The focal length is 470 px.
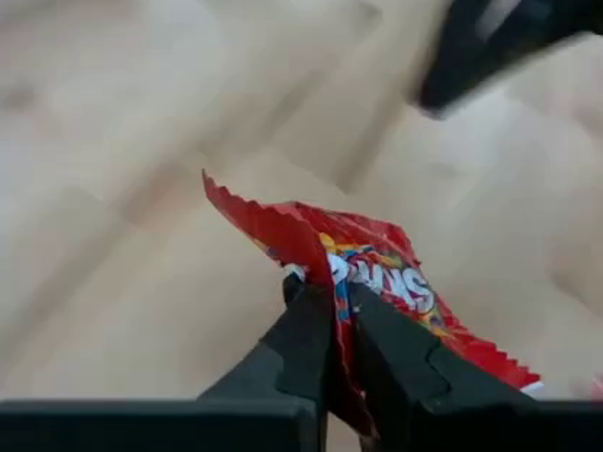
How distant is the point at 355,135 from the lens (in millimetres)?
215

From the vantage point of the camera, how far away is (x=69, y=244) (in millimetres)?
147

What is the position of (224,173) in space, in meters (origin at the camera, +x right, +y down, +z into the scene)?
(-0.030, -0.020, 0.181)

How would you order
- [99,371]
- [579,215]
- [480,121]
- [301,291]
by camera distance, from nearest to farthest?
[301,291] < [99,371] < [579,215] < [480,121]

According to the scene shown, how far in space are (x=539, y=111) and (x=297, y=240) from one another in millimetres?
224

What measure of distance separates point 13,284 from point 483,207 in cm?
18.2

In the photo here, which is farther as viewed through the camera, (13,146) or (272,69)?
(272,69)

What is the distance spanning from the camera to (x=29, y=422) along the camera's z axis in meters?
0.035

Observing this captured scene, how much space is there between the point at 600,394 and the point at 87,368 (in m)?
0.169

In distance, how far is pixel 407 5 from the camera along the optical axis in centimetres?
30.6

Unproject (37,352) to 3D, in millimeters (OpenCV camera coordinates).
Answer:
(-72, 34, 126)

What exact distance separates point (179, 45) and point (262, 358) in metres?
0.192

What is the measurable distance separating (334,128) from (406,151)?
35 mm

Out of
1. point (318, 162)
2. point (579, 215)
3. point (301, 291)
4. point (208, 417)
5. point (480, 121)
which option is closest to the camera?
point (208, 417)

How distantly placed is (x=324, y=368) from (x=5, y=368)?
99 millimetres

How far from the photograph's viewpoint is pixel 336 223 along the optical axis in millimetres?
116

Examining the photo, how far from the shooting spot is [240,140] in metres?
0.194

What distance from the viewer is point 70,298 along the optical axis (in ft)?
0.450

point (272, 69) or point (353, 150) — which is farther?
point (272, 69)

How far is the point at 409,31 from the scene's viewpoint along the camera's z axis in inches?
11.24

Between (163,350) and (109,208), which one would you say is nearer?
(163,350)

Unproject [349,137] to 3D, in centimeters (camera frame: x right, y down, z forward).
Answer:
(2.2, -4.0, 21.3)

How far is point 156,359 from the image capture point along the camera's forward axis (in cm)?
13.4
